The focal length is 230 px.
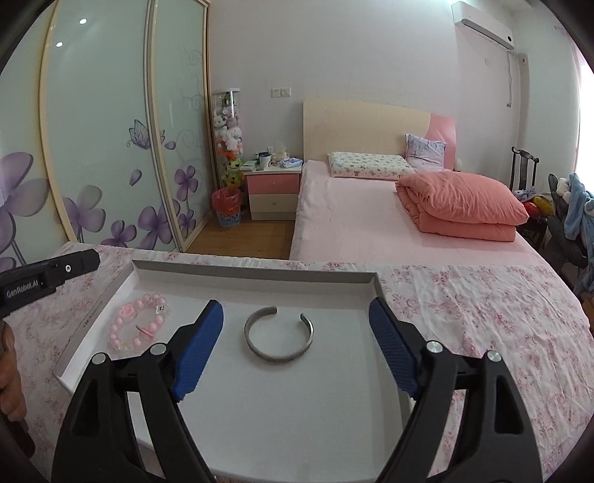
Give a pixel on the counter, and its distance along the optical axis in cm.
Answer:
[483, 305], 22.3 cm

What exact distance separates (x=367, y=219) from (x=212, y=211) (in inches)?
61.15

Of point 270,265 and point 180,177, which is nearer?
point 270,265

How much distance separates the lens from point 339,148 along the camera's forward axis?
1.88m

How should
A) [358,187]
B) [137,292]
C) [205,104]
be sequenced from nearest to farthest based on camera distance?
[137,292] → [358,187] → [205,104]

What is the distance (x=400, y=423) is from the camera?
11.8cm

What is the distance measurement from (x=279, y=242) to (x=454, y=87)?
2.28 metres

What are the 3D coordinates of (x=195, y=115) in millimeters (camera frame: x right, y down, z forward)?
(-858, -1066, 1596)

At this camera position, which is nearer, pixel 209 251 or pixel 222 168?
pixel 209 251

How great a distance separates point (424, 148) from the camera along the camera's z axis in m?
1.67

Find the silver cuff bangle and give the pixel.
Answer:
[278, 340]

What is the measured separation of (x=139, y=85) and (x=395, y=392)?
1.65 meters

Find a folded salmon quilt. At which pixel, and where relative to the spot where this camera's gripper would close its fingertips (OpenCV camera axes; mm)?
(460,202), offset (742, -212, 704)

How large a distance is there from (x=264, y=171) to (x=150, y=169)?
2.930ft

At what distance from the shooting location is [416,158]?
5.632 feet

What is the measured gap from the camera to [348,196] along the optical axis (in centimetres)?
130.8

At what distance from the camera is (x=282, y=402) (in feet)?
0.51

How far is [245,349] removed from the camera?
0.20 metres

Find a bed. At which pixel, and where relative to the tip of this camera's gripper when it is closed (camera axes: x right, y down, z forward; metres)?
(353, 222), offset (0.263, -0.123, 0.919)

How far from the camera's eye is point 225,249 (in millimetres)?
1639

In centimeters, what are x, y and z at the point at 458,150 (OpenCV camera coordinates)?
(167.6, -94.0, 179.7)
